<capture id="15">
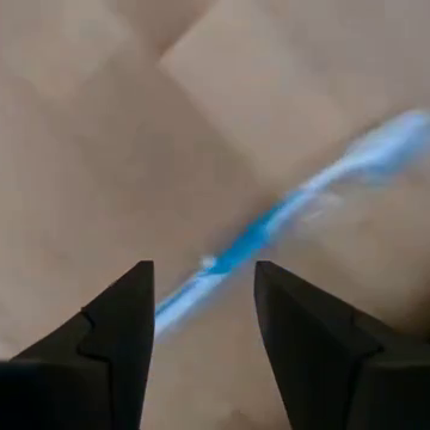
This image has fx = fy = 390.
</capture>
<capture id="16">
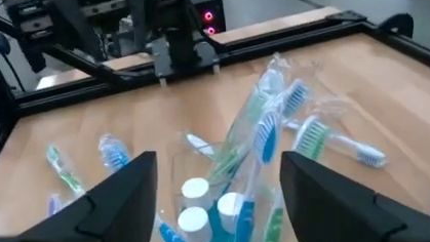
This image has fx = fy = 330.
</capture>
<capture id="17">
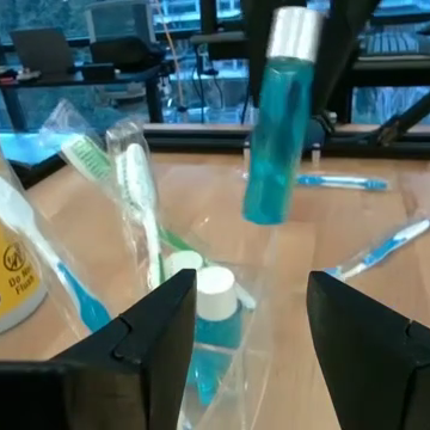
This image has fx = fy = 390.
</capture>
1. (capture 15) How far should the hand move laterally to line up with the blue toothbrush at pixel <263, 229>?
right by 3.0 cm
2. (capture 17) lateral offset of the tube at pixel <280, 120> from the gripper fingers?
right by 1.7 cm
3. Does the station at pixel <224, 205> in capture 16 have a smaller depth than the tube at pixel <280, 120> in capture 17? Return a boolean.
false
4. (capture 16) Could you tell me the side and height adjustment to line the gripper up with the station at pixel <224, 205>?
right by 1.4 cm, down by 9.7 cm
